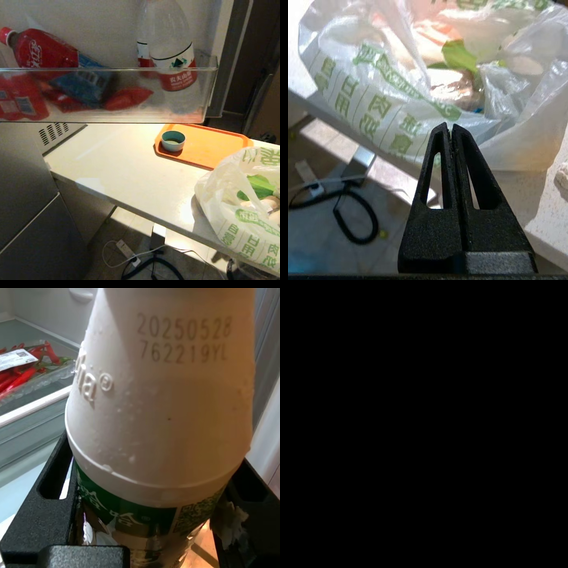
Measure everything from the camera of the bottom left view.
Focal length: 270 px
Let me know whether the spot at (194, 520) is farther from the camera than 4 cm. Yep.
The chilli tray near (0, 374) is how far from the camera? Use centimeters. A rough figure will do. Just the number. 32
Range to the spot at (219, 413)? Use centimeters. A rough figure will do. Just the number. 6
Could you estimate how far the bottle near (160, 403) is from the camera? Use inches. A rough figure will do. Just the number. 2
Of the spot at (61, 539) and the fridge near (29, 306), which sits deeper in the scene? fridge near (29, 306)
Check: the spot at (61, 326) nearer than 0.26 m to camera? Nope.
